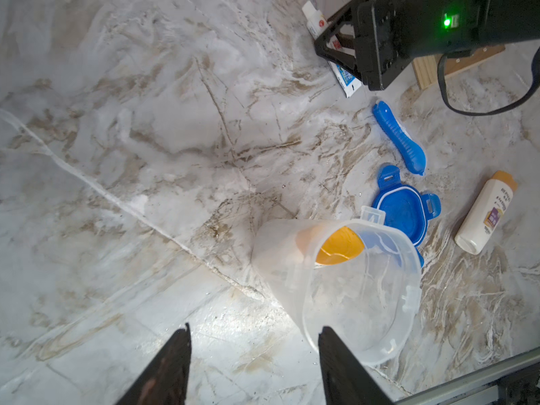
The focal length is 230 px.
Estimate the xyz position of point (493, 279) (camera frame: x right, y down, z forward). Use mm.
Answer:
(343, 112, 367)

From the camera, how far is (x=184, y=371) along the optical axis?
81 millimetres

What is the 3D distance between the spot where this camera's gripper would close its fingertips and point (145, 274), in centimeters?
17.2

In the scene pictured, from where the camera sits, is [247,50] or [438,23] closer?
[438,23]

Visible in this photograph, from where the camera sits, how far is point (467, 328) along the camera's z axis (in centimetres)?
34.7

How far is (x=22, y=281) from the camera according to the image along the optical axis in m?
0.186

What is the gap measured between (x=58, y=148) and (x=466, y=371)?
0.578 metres

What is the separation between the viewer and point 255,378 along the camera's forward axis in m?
0.248

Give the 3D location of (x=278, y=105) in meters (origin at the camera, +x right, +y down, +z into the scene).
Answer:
(0.009, -0.104, 0.266)

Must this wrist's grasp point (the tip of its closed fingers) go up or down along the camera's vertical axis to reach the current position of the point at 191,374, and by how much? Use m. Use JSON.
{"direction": "down", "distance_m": 0.115}

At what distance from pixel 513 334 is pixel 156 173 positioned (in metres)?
0.569

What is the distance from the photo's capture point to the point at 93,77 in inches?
8.23

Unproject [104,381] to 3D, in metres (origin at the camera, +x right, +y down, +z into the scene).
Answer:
(-0.160, 0.161, 0.202)

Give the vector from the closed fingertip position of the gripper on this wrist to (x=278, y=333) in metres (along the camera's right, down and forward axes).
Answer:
(0.014, 0.088, 0.165)

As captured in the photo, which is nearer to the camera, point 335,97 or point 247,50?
point 247,50

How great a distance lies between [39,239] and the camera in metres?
0.191

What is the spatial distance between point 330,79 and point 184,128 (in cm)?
18.5

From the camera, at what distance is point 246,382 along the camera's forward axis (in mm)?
245

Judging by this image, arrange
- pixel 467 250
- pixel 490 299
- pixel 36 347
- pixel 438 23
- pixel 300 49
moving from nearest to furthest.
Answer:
pixel 438 23
pixel 36 347
pixel 300 49
pixel 467 250
pixel 490 299

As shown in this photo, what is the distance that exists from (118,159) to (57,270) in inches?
4.33

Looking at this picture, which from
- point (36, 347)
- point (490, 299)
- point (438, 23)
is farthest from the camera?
point (490, 299)

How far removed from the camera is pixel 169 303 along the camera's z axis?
22.3cm

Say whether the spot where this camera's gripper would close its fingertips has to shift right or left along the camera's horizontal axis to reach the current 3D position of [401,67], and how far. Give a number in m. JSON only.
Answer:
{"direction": "right", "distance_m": 0.117}

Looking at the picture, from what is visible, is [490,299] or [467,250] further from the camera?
[490,299]

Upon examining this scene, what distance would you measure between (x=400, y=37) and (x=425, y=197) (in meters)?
0.207

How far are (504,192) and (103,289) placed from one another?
51.7 centimetres

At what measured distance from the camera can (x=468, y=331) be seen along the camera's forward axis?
1.142 feet
